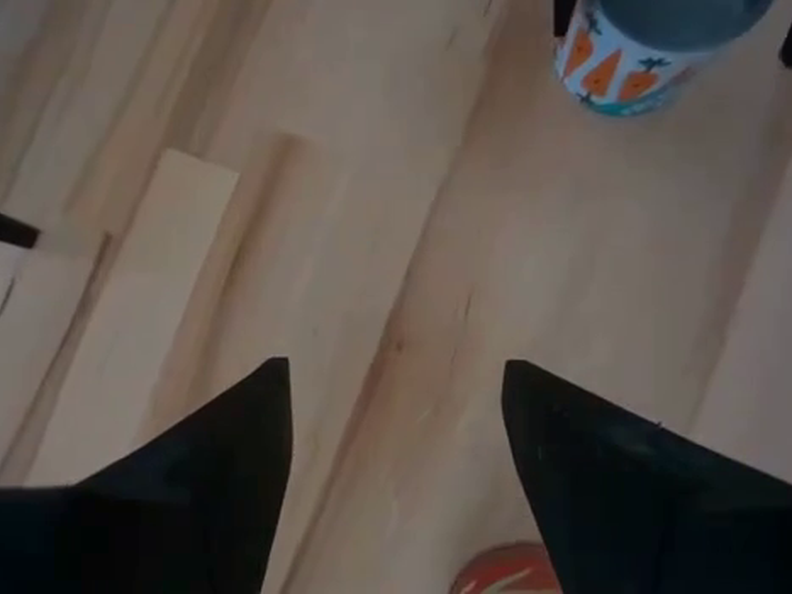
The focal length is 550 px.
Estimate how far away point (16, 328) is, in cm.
27.6
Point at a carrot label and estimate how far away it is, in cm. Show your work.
Location: (621, 77)
Edges: (563, 40), (676, 91)
Size in pixels = sqrt((676 - 563)^2 + (91 - 40)^2) = 124 px
Actual size: about 5.0 cm
Distance from the camera = focal length * actual size / size in pixels = 550 * 5.0 / 124 = 22.2 cm
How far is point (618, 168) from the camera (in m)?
0.25
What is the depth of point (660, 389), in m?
0.24
